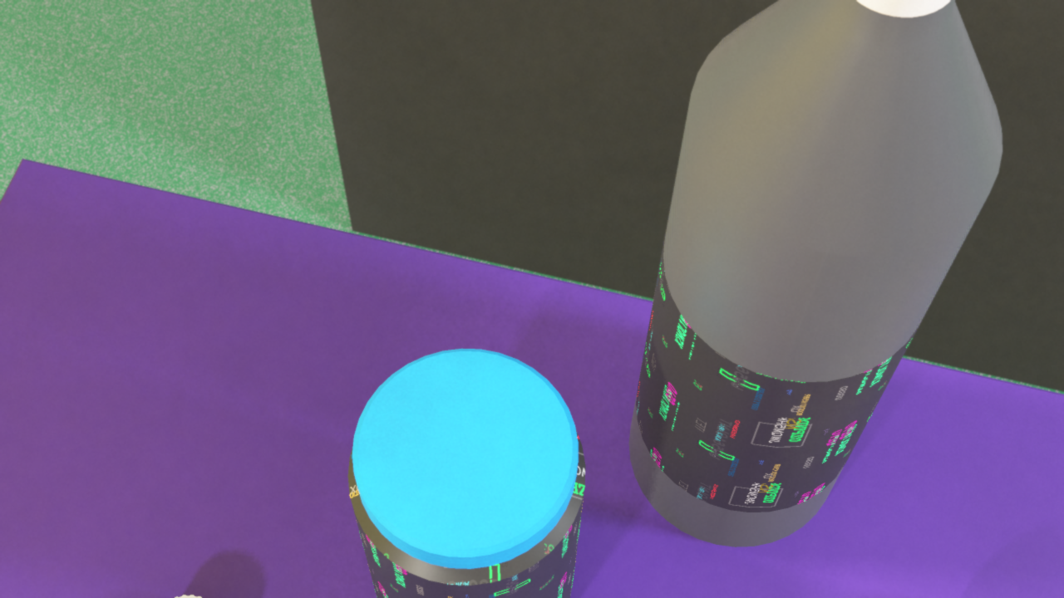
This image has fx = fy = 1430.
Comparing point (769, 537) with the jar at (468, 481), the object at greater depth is point (769, 537).
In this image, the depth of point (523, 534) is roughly 44.7 cm.
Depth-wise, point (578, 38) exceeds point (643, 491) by 45.3 cm.
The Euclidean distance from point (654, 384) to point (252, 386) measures 19.2 cm.
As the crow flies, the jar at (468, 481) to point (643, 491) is 15.5 cm.
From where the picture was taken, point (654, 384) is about 51.9 cm away.
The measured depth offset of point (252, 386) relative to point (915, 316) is 18.3 cm.
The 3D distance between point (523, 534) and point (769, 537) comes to 16.7 cm.
